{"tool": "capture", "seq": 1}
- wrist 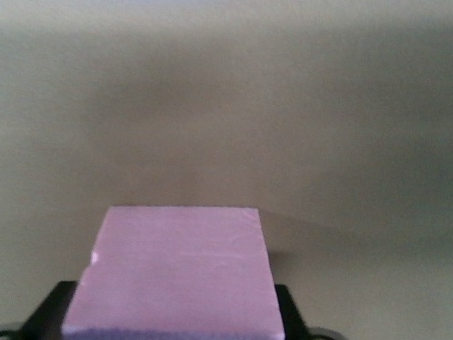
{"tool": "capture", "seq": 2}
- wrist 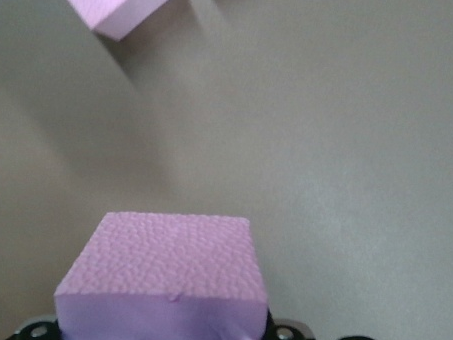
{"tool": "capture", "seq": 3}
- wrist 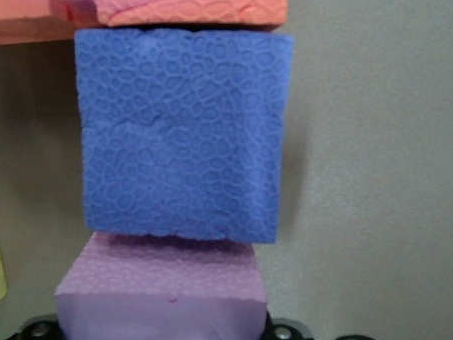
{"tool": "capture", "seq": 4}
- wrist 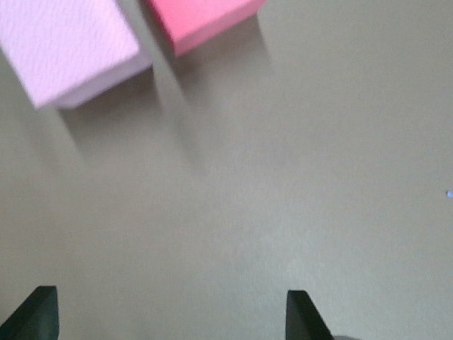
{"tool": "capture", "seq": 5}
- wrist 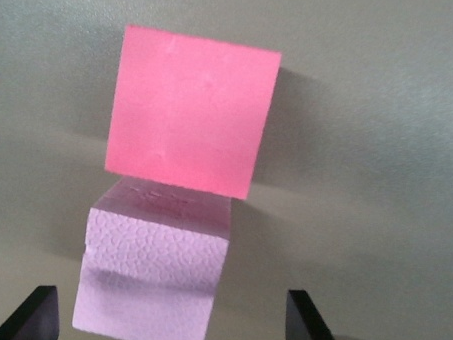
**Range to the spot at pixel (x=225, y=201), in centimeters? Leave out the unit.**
20.8

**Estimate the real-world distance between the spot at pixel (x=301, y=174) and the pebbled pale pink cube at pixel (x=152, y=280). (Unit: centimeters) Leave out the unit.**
10.0

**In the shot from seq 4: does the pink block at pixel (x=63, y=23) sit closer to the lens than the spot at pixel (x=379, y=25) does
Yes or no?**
yes

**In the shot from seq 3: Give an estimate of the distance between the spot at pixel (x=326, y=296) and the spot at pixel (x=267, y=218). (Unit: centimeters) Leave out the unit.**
9.2

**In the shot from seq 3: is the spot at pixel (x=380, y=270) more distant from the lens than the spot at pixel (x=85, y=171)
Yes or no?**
yes

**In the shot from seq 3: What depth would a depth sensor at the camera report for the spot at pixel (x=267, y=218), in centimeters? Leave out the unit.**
11.0

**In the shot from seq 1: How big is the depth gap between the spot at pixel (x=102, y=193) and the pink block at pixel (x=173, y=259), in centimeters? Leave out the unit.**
2.8

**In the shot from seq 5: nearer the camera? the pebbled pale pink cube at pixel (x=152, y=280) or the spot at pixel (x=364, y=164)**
pebbled pale pink cube at pixel (x=152, y=280)

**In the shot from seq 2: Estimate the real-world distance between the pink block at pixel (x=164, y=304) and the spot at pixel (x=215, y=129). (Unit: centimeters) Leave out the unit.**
18.1

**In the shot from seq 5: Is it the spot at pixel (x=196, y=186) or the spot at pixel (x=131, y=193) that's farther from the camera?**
spot at pixel (x=131, y=193)

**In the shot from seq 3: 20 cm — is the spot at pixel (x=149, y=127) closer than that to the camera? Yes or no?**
yes

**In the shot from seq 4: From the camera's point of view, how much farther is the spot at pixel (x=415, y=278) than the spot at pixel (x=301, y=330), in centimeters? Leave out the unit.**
16.0

